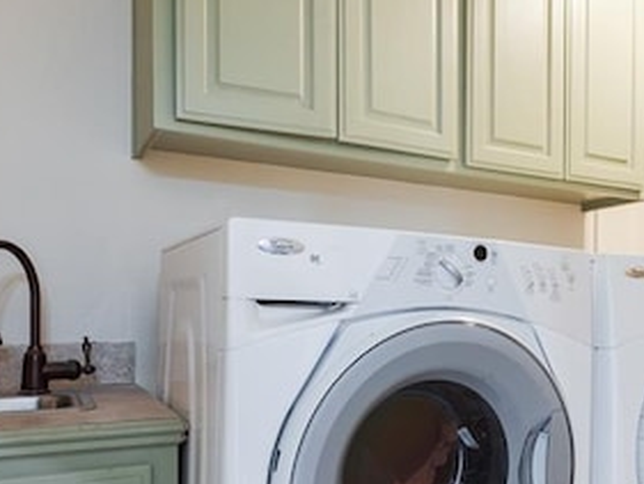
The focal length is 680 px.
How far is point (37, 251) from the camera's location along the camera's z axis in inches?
68.5

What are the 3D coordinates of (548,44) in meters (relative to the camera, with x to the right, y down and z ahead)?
(0.64, -0.55, 1.88)

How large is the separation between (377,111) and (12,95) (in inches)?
33.0

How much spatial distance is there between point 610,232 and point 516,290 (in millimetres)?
1501

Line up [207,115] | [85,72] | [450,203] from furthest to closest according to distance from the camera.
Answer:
[450,203]
[85,72]
[207,115]

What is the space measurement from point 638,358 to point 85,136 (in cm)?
139

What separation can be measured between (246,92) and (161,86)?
171 mm

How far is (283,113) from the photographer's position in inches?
63.0

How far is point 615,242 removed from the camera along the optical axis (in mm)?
2468

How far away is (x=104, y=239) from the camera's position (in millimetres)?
1795

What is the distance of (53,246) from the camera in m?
1.75

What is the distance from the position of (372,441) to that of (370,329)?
0.21 meters

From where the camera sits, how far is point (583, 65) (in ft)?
6.32

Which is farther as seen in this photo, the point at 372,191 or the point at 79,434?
the point at 372,191

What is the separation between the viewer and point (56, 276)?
1748 mm

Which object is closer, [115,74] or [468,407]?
[468,407]

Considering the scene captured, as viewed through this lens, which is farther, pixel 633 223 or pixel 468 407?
pixel 633 223

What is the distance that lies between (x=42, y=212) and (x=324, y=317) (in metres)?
0.98

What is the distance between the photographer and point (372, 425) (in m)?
1.11

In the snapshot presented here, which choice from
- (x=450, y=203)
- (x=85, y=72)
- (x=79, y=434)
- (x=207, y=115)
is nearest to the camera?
(x=79, y=434)

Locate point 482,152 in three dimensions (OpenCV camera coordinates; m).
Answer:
(0.43, -0.23, 1.78)

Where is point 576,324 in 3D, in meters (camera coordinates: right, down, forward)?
(0.49, 0.16, 1.22)

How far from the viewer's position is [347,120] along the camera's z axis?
65.0 inches
